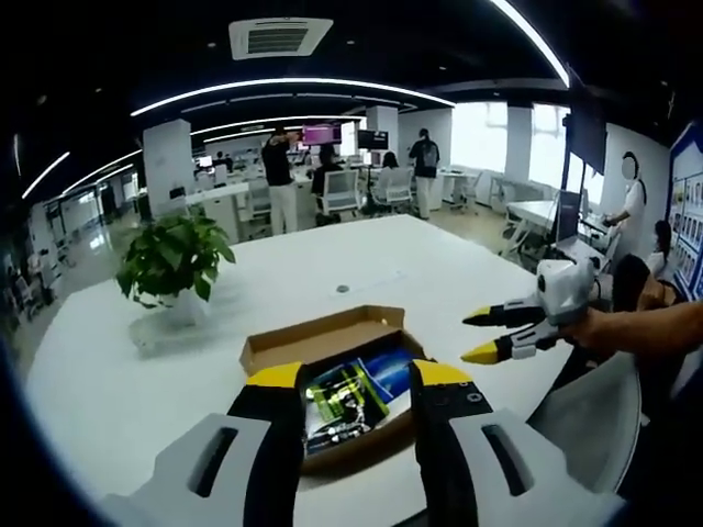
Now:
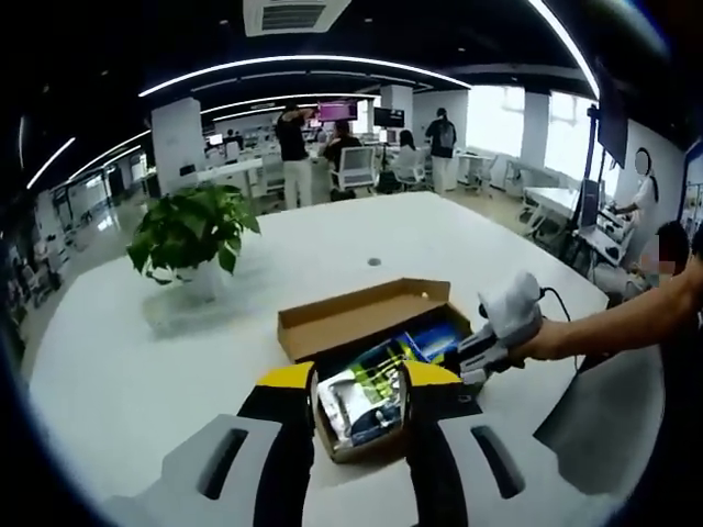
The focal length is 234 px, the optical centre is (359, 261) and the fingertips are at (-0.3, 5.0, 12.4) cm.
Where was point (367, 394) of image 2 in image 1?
[322, 413]
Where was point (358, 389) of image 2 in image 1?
[315, 407]
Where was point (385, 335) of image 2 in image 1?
[340, 359]
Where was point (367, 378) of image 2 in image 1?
[323, 398]
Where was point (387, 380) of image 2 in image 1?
[340, 400]
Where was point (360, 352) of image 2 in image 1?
[316, 375]
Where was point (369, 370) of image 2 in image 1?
[325, 390]
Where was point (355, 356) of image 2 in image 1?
[312, 378]
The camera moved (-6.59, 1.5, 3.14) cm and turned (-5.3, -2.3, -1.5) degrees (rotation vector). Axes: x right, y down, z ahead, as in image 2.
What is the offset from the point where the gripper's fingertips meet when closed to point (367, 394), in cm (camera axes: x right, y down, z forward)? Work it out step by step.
Match in image 1: (322, 413)
Lens distortion: too large to triangulate
Estimated depth ≈ 29.8 cm
Right of the camera ≈ 1.1 cm
Down from the camera ≈ 19.3 cm
From the fingertips = (right, down, depth) - fingertips = (1.1, 19.3, 29.8) - (-0.3, 5.0, 12.4) = (1.4, 14.3, 17.4) cm
Would the fingertips close on that exact spot? no
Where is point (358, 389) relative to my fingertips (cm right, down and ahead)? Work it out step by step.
Match in image 1: (315, 407)
Lens distortion: too large to triangulate
Estimated depth ≈ 30.8 cm
Right of the camera ≈ -0.2 cm
Down from the camera ≈ 18.9 cm
From the fingertips = (right, down, depth) - fingertips = (-0.2, 18.9, 30.8) - (-0.3, 5.0, 12.4) = (0.1, 13.9, 18.4) cm
Would the fingertips close on that exact spot? no
